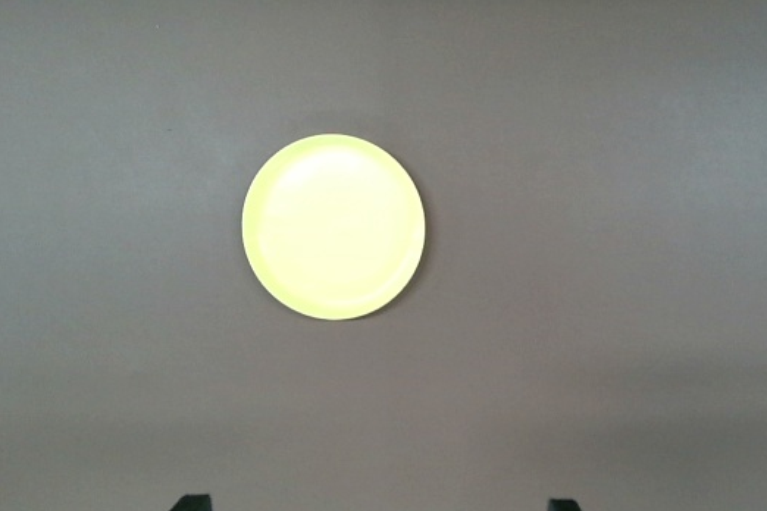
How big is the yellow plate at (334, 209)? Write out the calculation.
Physical span ≈ 18.6 cm
Edge pixels: (333, 135), (333, 319)
Apparent span = 319 − 135 = 184 px
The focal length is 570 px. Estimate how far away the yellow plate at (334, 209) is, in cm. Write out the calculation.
Distance = focal length × physical span / apparent span = 570 × 18.6 / 184 = 57.6 cm
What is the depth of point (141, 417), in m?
0.62
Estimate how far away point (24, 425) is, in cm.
63.0
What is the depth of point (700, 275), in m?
0.58
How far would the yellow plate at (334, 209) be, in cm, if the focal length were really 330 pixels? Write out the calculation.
Distance = focal length × physical span / apparent span = 330 × 18.6 / 184 = 33.4 cm
